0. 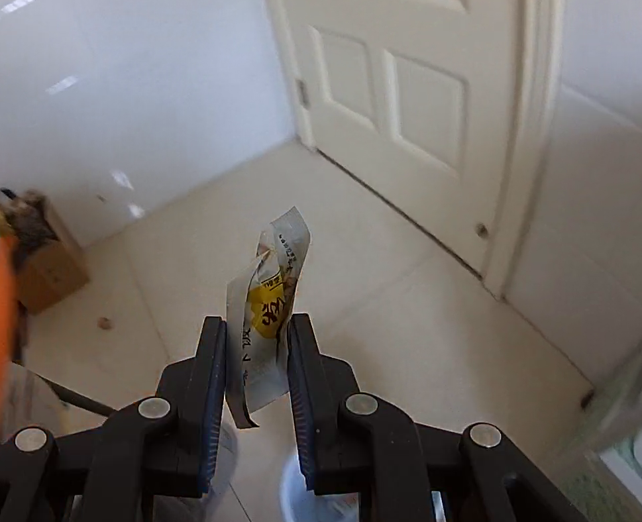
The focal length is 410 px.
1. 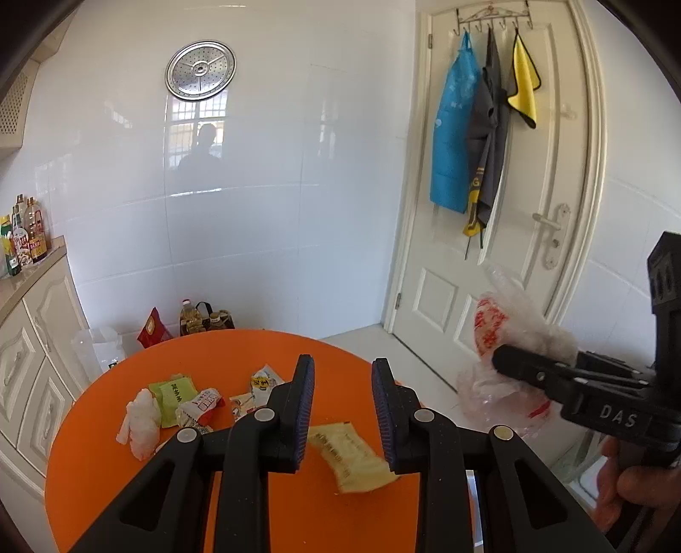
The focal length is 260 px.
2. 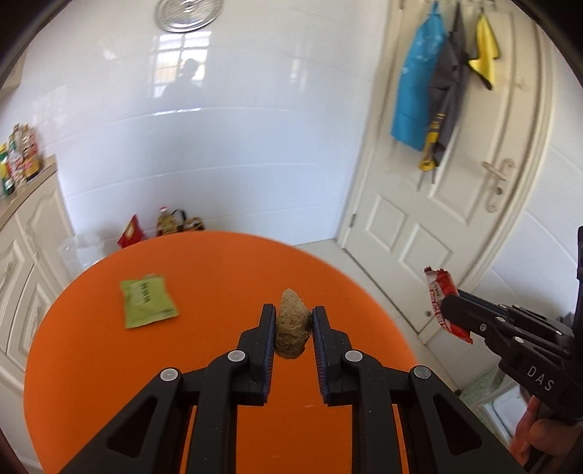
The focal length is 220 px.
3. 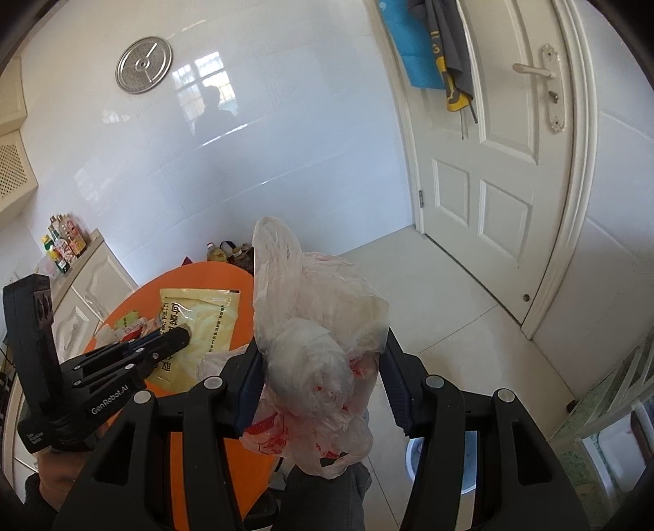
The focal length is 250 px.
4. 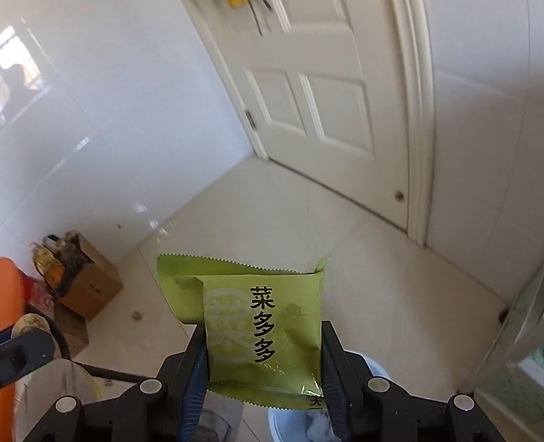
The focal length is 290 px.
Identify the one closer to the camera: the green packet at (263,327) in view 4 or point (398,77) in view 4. Going with the green packet at (263,327) in view 4.
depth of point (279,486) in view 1 Roughly 197 mm from the viewpoint.
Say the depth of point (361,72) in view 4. About 696 mm.
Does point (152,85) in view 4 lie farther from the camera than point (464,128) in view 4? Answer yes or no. Yes.
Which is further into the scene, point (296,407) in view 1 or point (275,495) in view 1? Point (275,495) in view 1, by depth.
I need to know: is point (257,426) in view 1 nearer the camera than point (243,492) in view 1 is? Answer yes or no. No.
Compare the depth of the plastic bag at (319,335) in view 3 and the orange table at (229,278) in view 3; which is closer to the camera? Should be the plastic bag.
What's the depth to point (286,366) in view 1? About 349 mm from the camera.
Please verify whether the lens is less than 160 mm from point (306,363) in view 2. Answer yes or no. No.
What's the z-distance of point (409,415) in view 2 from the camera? It's roughly 47 mm from the lens.
